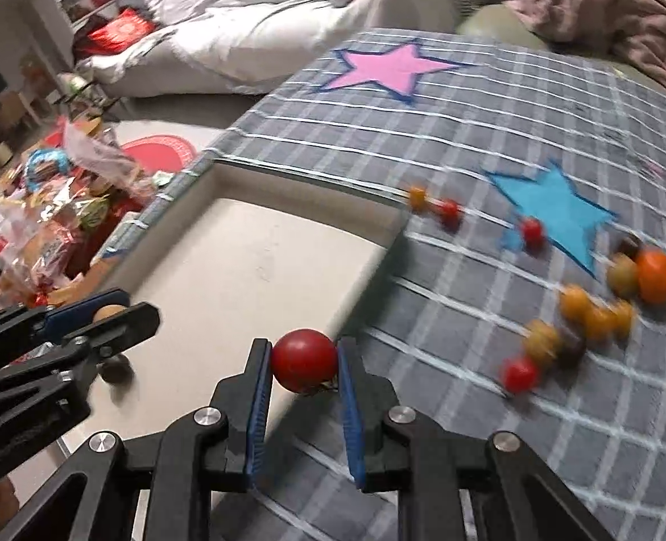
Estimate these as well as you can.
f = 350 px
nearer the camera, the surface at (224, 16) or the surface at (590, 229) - the surface at (590, 229)
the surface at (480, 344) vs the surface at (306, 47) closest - the surface at (480, 344)
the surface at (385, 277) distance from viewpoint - 245 mm
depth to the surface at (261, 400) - 88 mm
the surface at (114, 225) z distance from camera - 622 mm
